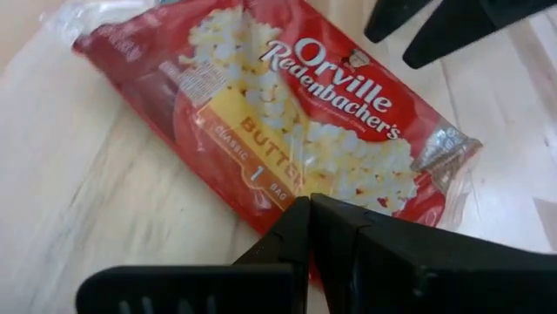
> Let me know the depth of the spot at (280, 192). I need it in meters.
Estimated at 0.123 meters.
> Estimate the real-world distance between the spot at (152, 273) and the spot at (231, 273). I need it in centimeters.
Best guess: 1.1 centimeters.
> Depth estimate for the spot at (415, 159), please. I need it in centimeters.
Maybe 13.2 centimeters.
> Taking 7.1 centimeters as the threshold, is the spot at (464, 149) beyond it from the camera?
yes
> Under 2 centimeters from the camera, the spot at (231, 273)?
no
